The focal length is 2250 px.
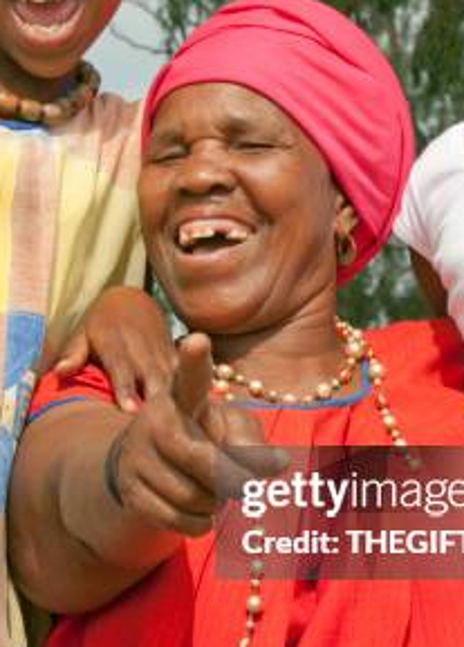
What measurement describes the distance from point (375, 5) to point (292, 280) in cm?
720

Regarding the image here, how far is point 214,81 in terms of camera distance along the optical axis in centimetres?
310

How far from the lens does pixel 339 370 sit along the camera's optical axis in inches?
124

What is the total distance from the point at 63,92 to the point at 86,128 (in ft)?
0.20

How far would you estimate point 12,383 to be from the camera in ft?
9.60

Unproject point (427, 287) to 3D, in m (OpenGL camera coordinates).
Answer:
(0.30, 0.05, -3.40)

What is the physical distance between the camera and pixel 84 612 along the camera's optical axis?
2840mm

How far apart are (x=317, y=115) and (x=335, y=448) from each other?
0.48 m

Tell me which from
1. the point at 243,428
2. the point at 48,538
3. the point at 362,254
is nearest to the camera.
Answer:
the point at 243,428

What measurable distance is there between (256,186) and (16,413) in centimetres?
46

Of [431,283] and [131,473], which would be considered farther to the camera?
[431,283]

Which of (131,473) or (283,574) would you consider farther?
(283,574)

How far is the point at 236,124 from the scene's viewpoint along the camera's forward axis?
121 inches

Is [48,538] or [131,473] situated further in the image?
[48,538]

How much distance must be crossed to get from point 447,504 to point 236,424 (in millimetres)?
896

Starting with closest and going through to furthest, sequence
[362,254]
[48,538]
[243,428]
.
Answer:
1. [243,428]
2. [48,538]
3. [362,254]

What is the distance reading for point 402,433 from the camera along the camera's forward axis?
120 inches

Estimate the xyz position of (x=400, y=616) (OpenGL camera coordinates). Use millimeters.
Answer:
(212, -370, -2840)

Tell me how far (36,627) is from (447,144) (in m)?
0.93

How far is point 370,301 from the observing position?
11.2 m

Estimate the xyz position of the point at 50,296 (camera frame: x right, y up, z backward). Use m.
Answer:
(-0.24, 0.04, -3.01)

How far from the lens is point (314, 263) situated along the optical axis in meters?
3.14

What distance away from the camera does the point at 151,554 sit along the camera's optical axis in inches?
104
